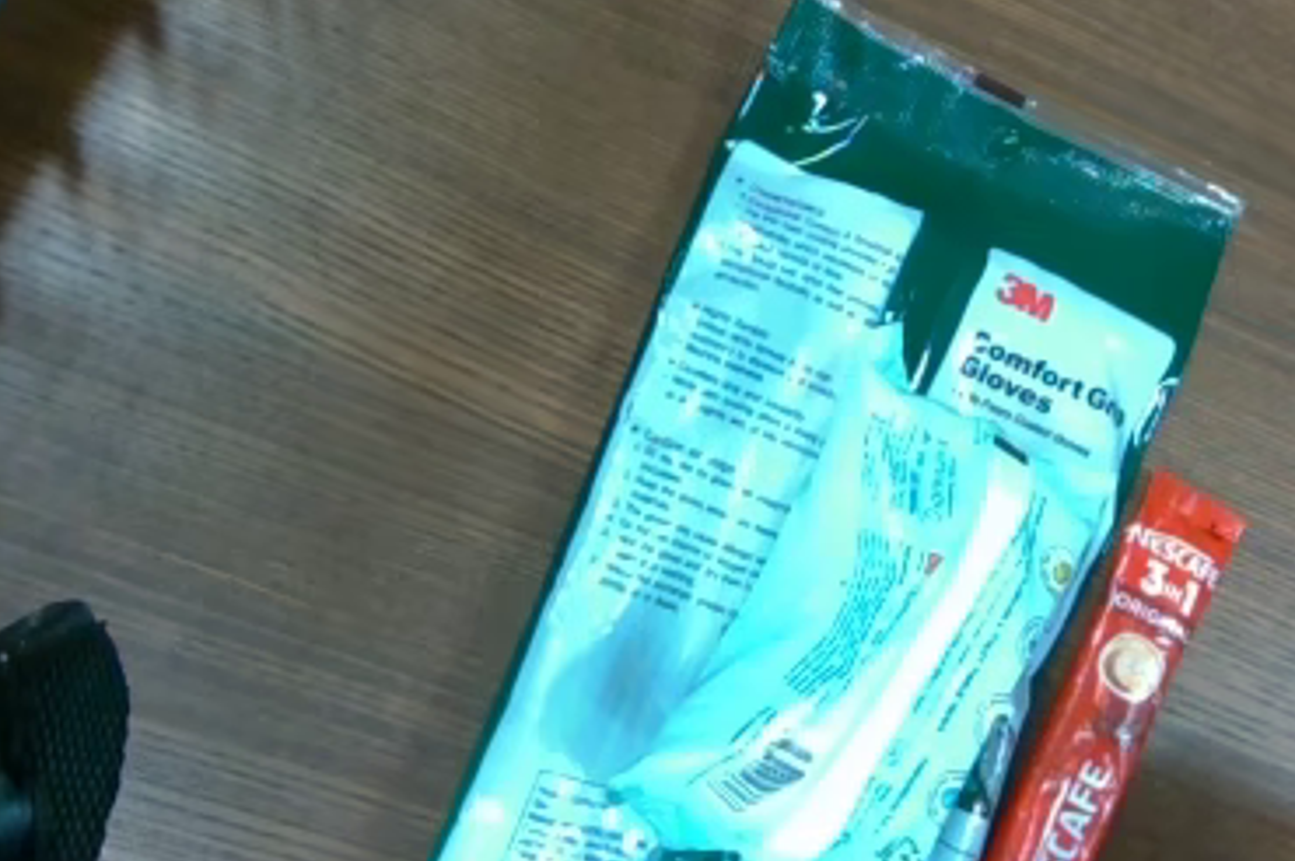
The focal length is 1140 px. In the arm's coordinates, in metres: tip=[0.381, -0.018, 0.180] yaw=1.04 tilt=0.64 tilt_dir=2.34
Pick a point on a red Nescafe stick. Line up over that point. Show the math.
Red Nescafe stick: at (1177, 544)
Going straight down, the gripper lands at: (611, 520)
Offset right in the picture ≈ 0.151 m
Offset up in the picture ≈ -0.008 m
Picture right, in the arm's axes = (cos(yaw), sin(yaw)) = (cos(1.04), sin(1.04)) = (0.506, 0.862)
Picture up, in the arm's axes = (-sin(yaw), cos(yaw)) = (-0.862, 0.506)
Move = offset right × picture right + offset up × picture up = 0.151 × (0.506, 0.862) + (-0.008) × (-0.862, 0.506) = (0.083, 0.126) m
New position = tip + move = (0.381, -0.018) + (0.083, 0.126) = (0.464, 0.108) m
Length of the move = √(0.083² + 0.126²) = 0.151 m
Lined up already (within 0.02 m)? 0.151 ≥ 0.02, so no
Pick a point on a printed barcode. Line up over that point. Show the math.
Printed barcode: at (782, 764)
Going straight down, the gripper lands at: (611, 520)
Offset right in the picture ≈ 0.035 m
Offset up in the picture ≈ -0.049 m
Picture right, in the arm's axes = (cos(yaw), sin(yaw)) = (cos(1.04), sin(1.04)) = (0.506, 0.862)
Picture up, in the arm's axes = (-sin(yaw), cos(yaw)) = (-0.862, 0.506)
Move = offset right × picture right + offset up × picture up = 0.035 × (0.506, 0.862) + (-0.049) × (-0.862, 0.506) = (0.060, 0.005) m
New position = tip + move = (0.381, -0.018) + (0.060, 0.005) = (0.441, -0.013) m
Length of the move = √(0.060² + 0.005²) = 0.060 m
Lined up already (within 0.02 m)? 0.060 ≥ 0.02, so no
